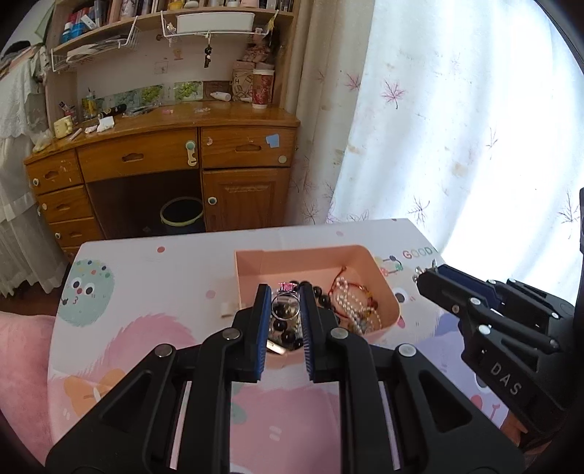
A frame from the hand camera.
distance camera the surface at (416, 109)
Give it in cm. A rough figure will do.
Close to 39cm.

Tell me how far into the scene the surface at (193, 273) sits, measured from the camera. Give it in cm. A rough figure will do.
About 28cm.

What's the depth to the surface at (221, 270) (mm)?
Close to 294mm.

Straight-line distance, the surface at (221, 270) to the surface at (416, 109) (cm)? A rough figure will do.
That's roughly 51cm.

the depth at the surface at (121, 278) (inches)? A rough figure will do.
Maybe 10in.

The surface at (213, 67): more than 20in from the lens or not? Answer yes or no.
yes

